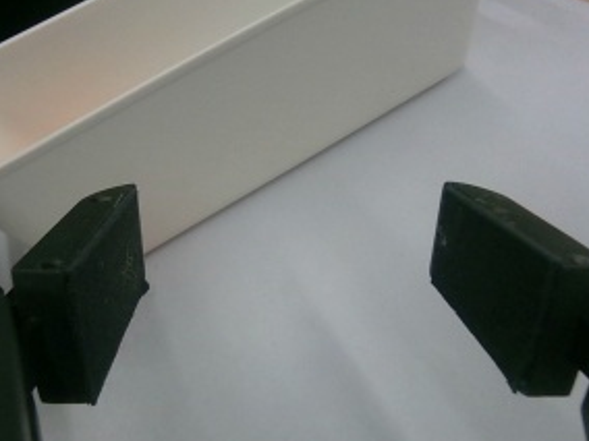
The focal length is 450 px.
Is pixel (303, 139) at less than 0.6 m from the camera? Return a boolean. True
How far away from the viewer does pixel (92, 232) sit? Around 0.079 m
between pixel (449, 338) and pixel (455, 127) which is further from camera Pixel (455, 127)
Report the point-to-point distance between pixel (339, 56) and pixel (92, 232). Around 0.170 m
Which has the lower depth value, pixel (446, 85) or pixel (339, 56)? Pixel (339, 56)
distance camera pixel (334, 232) Around 0.231 m
